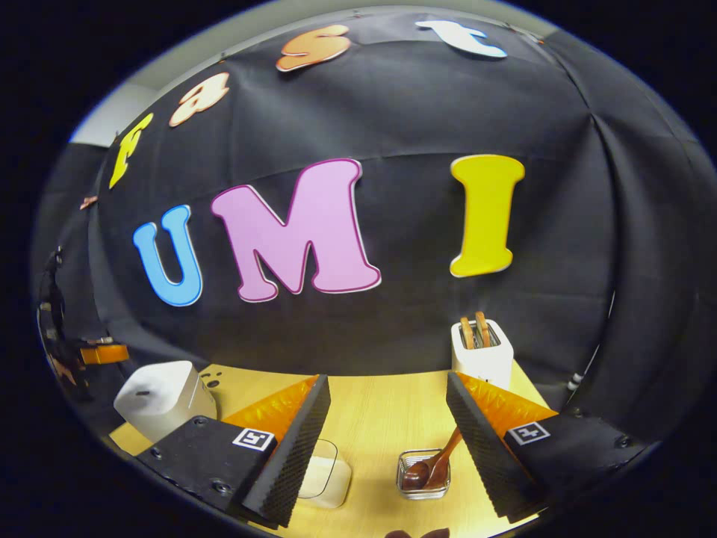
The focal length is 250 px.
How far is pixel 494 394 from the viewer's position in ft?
0.307

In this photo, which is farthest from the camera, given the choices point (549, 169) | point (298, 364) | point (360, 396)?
point (298, 364)

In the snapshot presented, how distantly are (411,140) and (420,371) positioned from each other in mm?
651

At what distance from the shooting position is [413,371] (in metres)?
0.601

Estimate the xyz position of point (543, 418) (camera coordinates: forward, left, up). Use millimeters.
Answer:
(59, -78, -73)

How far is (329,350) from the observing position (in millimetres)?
605

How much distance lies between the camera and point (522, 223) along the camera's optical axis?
0.422m

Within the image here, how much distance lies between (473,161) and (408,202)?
0.545 ft

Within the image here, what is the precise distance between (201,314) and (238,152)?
52.2 centimetres

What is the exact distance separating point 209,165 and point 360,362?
2.296ft

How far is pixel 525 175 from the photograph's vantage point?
374 mm

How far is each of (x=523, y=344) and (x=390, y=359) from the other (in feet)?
1.222

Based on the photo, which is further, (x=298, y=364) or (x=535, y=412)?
(x=298, y=364)

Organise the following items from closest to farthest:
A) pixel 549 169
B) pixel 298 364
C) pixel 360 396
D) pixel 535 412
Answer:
1. pixel 535 412
2. pixel 549 169
3. pixel 360 396
4. pixel 298 364

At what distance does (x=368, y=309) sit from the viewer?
0.539m

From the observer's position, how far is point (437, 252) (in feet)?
1.550

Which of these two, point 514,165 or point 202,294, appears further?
point 202,294

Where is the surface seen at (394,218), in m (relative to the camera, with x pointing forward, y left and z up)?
(0.454, -0.070, 0.112)

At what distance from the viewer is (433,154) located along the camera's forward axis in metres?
0.396

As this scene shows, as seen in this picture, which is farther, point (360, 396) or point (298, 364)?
point (298, 364)

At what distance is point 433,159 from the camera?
40.0cm

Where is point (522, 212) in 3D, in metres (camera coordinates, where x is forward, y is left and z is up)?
(0.412, -0.348, 0.142)

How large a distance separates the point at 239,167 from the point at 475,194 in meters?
0.508
